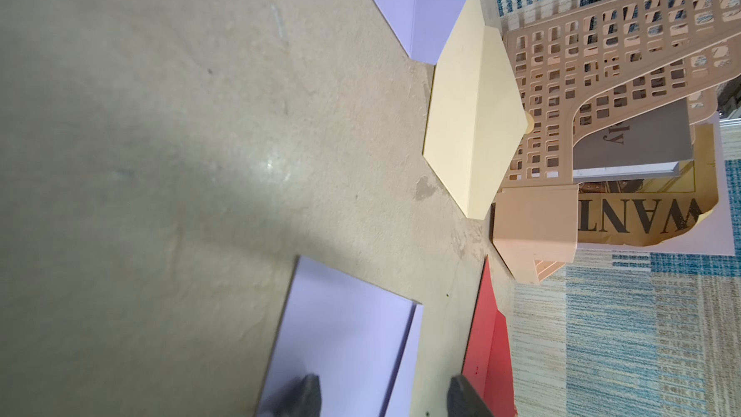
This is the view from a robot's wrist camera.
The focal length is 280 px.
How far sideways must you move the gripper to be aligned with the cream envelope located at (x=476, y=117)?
It's 3 in right.
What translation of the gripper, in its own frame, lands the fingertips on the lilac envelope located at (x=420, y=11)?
It's 1 in right, 5 in up and 5 in forward.
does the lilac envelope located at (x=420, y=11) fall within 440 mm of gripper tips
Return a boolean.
true
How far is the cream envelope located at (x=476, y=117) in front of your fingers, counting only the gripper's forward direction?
About 8 in.
